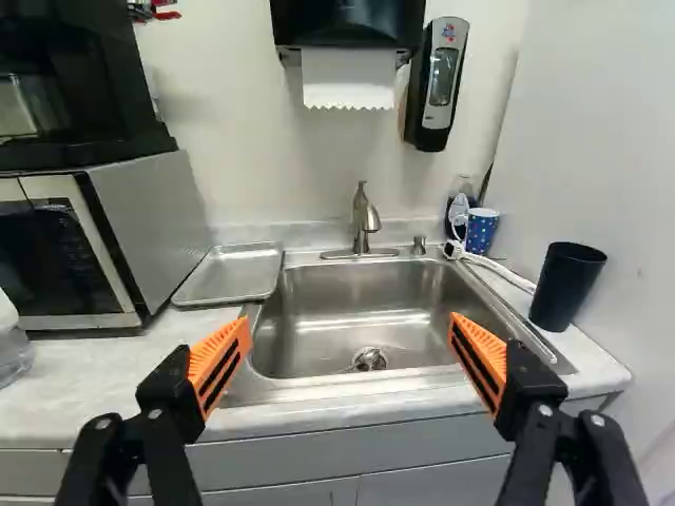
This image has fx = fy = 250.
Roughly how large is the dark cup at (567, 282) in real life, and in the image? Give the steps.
True size ≈ 18.0 cm
Edge pixels: (551, 331), (580, 245)
Size in pixels = √((580 - 551)² + (331 - 245)²) = 91 px
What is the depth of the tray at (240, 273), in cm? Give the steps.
True size ≈ 23.2 cm
Edge pixels: (188, 278), (278, 270)
Size in pixels = √((278 - 188)² + (278 - 270)²) = 90 px
Distance = focal length × true size / size in pixels = 250 × 23.2 / 90 = 64.4 cm
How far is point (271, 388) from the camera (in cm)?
40.8
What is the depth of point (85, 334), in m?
0.51
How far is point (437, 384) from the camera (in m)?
0.41
